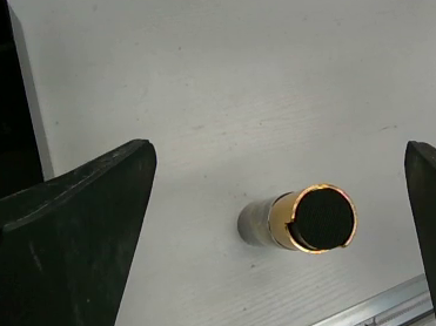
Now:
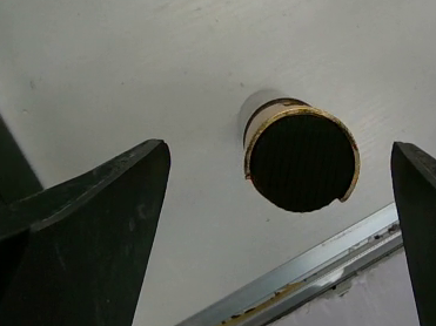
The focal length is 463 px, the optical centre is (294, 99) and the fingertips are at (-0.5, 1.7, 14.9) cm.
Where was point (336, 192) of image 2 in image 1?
[342, 240]
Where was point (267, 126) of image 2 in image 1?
[306, 192]
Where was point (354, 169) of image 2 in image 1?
[353, 227]
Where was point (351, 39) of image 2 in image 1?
[328, 175]
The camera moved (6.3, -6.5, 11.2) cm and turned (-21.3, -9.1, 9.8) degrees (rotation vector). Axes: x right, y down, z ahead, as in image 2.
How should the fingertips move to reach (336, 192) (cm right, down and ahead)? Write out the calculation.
In image 1: (342, 240)
Lens distortion: small
With the camera's turn undone = (342, 240) rotated by (21.3, 9.1, -9.8) degrees = (424, 49)
Disparity in y = 49 − 192 = -143 px
Pixels from centre = 49 − 99 = -50 px
Depth = (focal length × move down − pixels from centre × move ahead) / disparity = (463 × (-6.5) − (-50) × 11.2) / (-143) = (-3009.5 − (-560)) / (-143) = -2449.5 / (-143) = 17.1 cm
Right of the camera = (x − centre x) × depth / focal length = (336 − 294) × 17.1 / 463 = 1.6 cm
Down from the camera = (y − centre y) × depth / focal length = (192 − 99) × 17.1 / 463 = 3.4 cm
Offset = (right, down, depth) − fingertips = (1.6, 3.4, 17.1) − (-0.5, 1.7, 14.9) = (2.1, 1.7, 2.2) cm
Between the fingers? no
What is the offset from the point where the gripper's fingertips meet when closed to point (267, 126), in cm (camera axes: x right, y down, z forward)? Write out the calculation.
In image 1: (306, 192)
Lens distortion: small
With the camera's turn undone = (306, 192) rotated by (21.3, 9.1, -9.8) degrees = (382, 8)
Disparity in y = 8 − 126 = -118 px
Pixels from centre = 8 − 99 = -91 px
Depth = (focal length × move down − pixels from centre × move ahead) / disparity = (463 × (-6.5) − (-91) × 11.2) / (-118) = (-3009.5 − (-1019.2)) / (-118) = -1990.3 / (-118) = 16.9 cm
Right of the camera = (x − centre x) × depth / focal length = (267 − 294) × 16.9 / 463 = -1.0 cm
Down from the camera = (y − centre y) × depth / focal length = (126 − 99) × 16.9 / 463 = 1.0 cm
Offset = (right, down, depth) − fingertips = (-1.0, 1.0, 16.9) − (-0.5, 1.7, 14.9) = (-0.5, -0.7, 2.0) cm
Between the fingers? no
